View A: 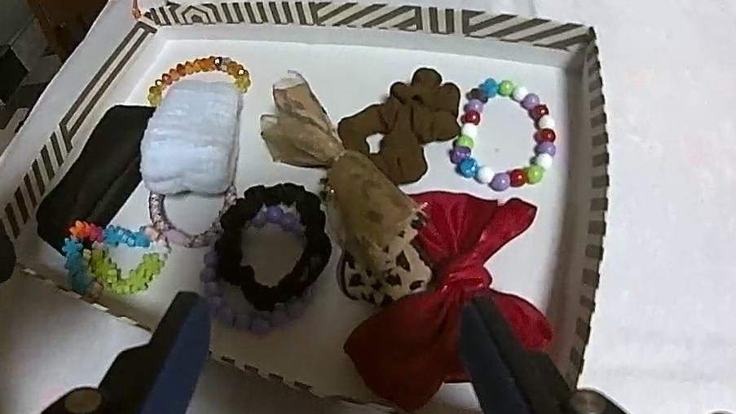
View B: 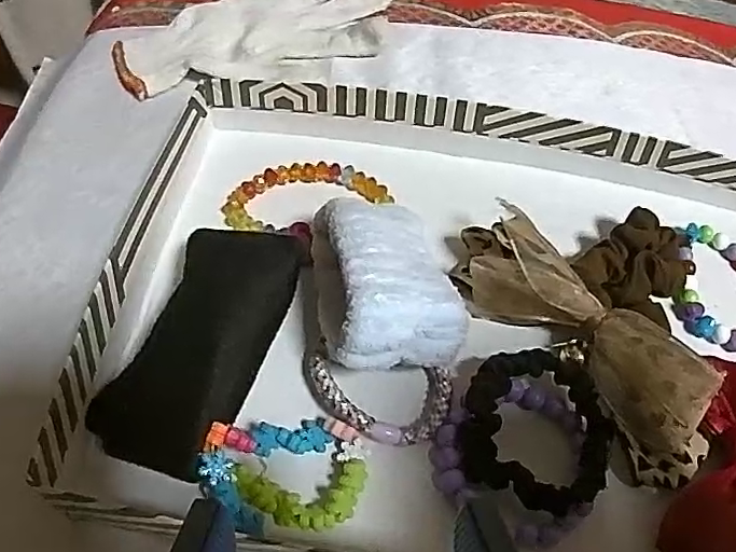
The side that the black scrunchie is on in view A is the left.
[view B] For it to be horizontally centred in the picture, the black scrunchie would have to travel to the left.
